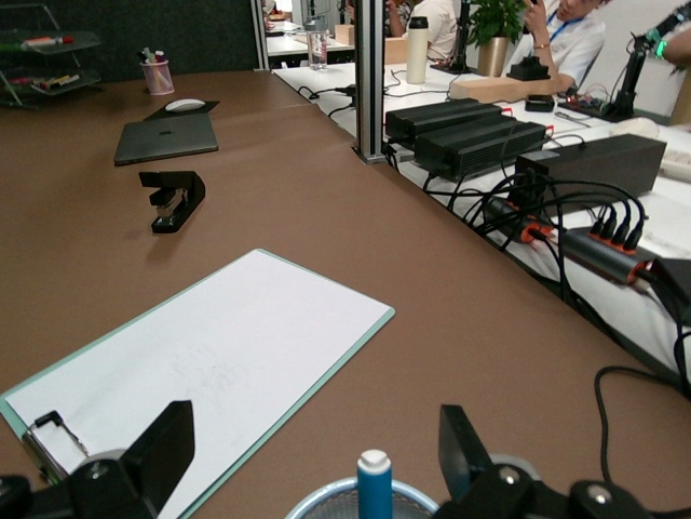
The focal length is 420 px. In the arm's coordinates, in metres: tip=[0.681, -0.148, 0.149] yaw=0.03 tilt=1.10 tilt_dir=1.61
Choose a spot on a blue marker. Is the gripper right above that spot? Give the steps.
Blue marker: at (375, 489)
Going straight down, the gripper lands at: (330, 498)
Offset right in the image: about 0.021 m
Offset up in the image: about -0.002 m
Image right, in the arm's axes = (cos(yaw), sin(yaw)) = (cos(0.03), sin(0.03)) = (1.000, 0.030)
Image up, in the arm's axes = (-sin(yaw), cos(yaw)) = (-0.030, 1.000)
Move = offset right * image right + offset up * image up = 0.021 * (1.000, 0.030) + (-0.002) * (-0.030, 1.000) = (0.021, -0.001) m
New position = tip + move = (0.681, -0.148) + (0.021, -0.001) = (0.702, -0.149) m
Distance to move = sqrt(0.021^2 + (-0.001)^2) = 0.021 m
Lined up (within 0.02 m)? 0.021 >= 0.02, so no
